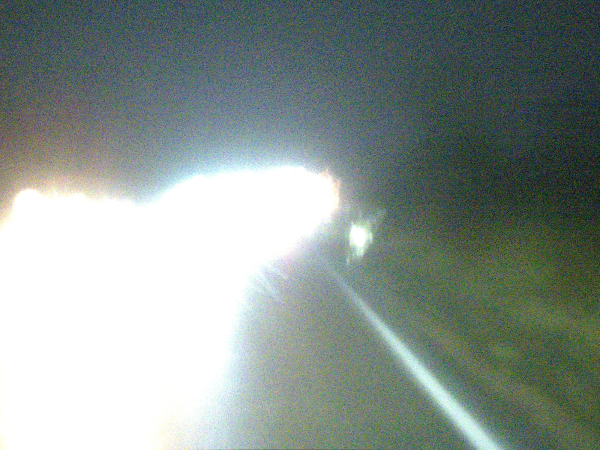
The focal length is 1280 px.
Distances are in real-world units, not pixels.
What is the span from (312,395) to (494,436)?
2077 mm

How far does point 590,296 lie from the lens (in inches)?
764

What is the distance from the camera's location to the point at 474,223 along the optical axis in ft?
107

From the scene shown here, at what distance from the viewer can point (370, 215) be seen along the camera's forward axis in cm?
3534

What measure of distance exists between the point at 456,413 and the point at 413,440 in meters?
1.19

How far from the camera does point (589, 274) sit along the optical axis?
20.7m

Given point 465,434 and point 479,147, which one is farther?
point 479,147

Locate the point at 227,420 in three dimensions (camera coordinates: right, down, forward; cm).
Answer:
(-51, 139, 915)

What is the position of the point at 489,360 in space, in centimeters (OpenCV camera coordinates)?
(184, 131, 1247)

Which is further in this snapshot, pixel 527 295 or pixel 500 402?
pixel 527 295

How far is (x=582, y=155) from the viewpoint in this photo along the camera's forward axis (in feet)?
80.1

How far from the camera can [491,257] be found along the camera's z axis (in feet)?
109

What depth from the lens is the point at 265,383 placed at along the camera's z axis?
420 inches

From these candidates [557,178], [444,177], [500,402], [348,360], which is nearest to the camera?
[500,402]

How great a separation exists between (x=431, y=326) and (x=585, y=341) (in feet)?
7.07

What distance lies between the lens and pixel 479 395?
1052 cm

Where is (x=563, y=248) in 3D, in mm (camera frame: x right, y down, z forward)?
(5029, 440, 24523)

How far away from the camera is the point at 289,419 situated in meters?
9.08

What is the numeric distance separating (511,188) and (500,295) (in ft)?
24.1

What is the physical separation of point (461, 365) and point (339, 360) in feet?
3.88

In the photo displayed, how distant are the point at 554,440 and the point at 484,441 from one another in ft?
1.56

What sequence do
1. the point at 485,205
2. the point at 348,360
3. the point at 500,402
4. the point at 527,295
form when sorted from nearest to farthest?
the point at 500,402 < the point at 348,360 < the point at 527,295 < the point at 485,205
